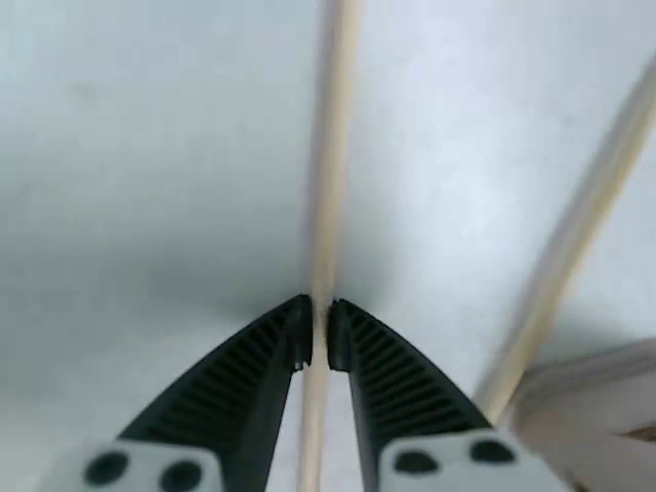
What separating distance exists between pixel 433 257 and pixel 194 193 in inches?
2.37

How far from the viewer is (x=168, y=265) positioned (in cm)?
10.8

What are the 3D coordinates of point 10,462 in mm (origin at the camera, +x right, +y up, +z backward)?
(-81, -54, -114)

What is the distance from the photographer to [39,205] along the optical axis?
0.101 m

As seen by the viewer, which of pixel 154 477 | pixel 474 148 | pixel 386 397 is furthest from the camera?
pixel 474 148

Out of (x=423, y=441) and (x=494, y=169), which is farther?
(x=494, y=169)

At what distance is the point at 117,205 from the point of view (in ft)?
0.340

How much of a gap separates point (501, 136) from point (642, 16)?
43 mm

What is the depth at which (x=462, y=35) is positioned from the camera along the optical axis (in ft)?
0.347

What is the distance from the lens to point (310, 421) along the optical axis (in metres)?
0.122

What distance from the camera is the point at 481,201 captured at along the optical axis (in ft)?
0.381

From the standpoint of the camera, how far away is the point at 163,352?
11.2 centimetres

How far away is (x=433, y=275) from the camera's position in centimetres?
11.9

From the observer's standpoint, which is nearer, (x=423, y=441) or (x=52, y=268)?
(x=423, y=441)

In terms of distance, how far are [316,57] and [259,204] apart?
1.38 inches

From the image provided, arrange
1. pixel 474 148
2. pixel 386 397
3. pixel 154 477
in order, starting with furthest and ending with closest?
pixel 474 148, pixel 386 397, pixel 154 477

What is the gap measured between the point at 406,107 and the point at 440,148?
1.3 cm

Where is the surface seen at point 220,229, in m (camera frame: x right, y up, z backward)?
(-0.027, 0.004, -0.108)

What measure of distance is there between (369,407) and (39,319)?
0.078 m

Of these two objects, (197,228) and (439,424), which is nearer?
(439,424)

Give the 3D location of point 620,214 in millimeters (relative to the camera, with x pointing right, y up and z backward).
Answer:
(75, 8, -122)

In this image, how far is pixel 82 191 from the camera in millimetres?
102
